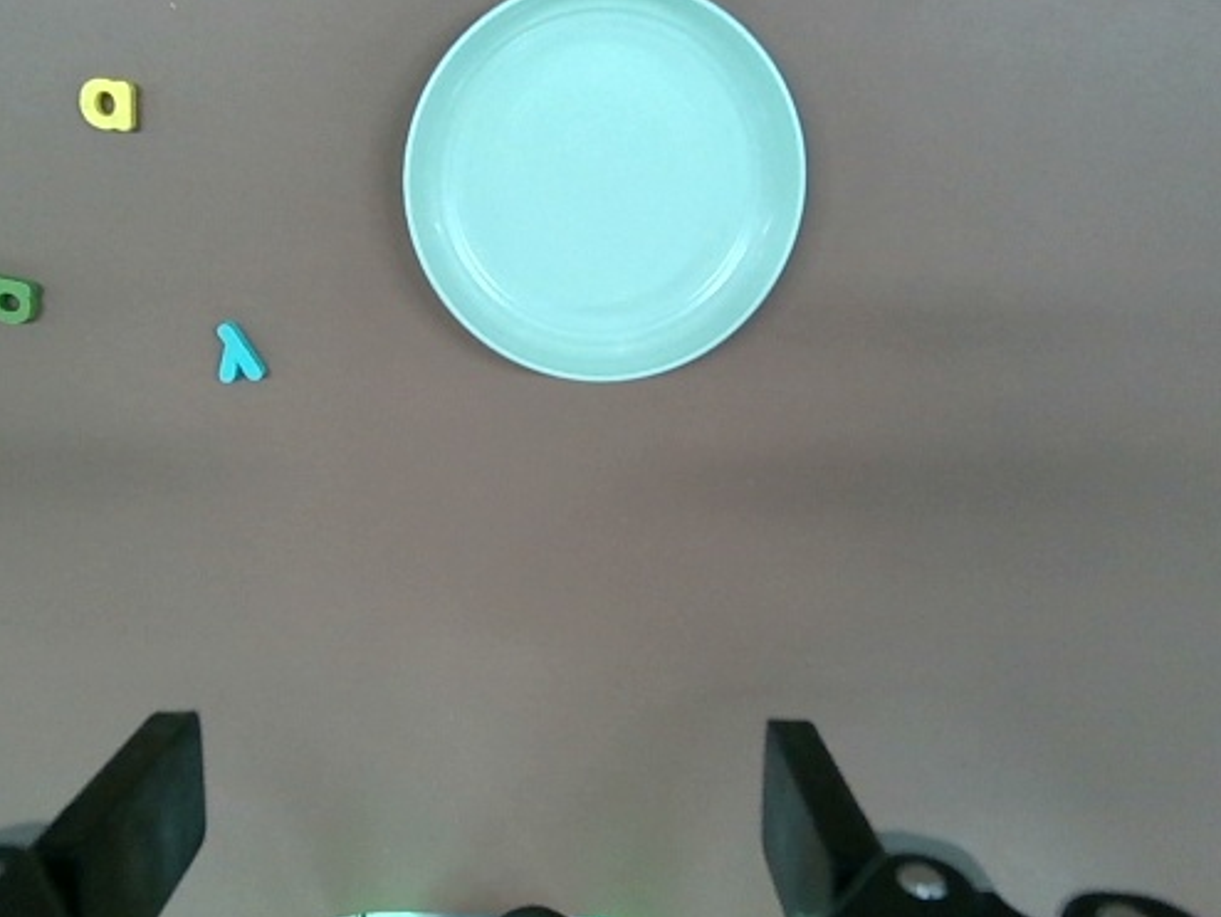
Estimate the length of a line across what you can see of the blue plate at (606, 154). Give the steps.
Physical span ≈ 19.7 cm
Edge pixels: (406, 176), (804, 176)
Span in pixels = 804 − 406 = 398 px
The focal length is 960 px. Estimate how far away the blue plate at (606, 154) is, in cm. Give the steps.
Depth = focal length × physical span ÷ span in pixels = 960 × 19.7 ÷ 398 = 47.5 cm
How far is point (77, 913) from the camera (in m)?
0.11
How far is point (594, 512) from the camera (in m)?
0.56
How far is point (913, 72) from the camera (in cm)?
48.2
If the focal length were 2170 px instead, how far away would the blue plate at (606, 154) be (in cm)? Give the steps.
Depth = focal length × physical span ÷ span in pixels = 2170 × 19.7 ÷ 398 = 107.4 cm
